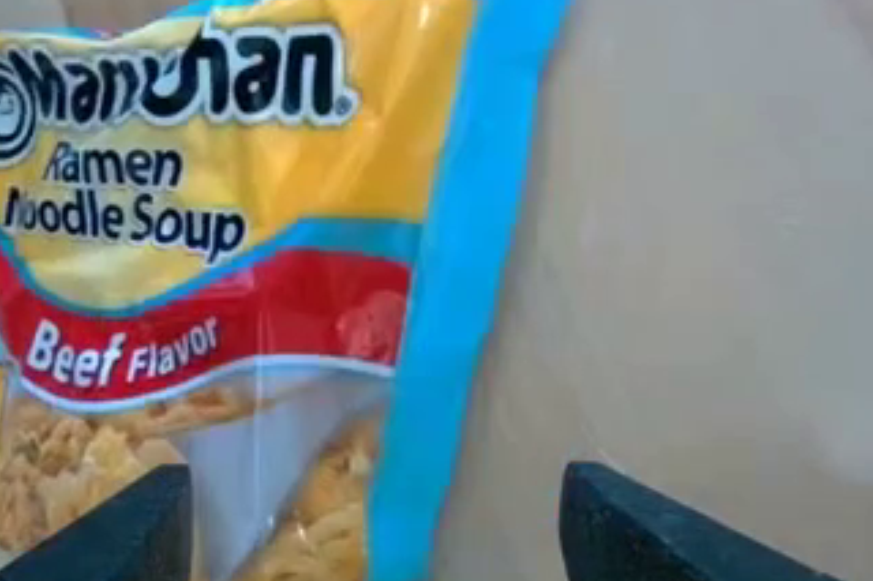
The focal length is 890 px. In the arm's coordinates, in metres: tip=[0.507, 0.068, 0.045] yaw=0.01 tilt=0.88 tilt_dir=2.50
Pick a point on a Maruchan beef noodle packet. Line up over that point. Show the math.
Maruchan beef noodle packet: pixel (197, 309)
Where the gripper would land: (541, 509)
Error right in the image ≈ -0.039 m
Error up in the image ≈ 0.030 m
Image right, in the arm's axes = (cos(yaw), sin(yaw)) = (cos(0.01), sin(0.01)) = (1.000, 0.010)
Image up, in the arm's axes = (-sin(yaw), cos(yaw)) = (-0.010, 1.000)
Move = error right * image right + error up * image up = -0.039 * (1.000, 0.010) + 0.030 * (-0.010, 1.000) = (-0.039, 0.030) m
Target = tip + move = (0.507, 0.068) + (-0.039, 0.030) = (0.468, 0.098) m
Length of the move = sqrt((-0.039)^2 + 0.030^2) = 0.049 m
Lined up to begin with (within 0.02 m)? 0.049 >= 0.02, so no
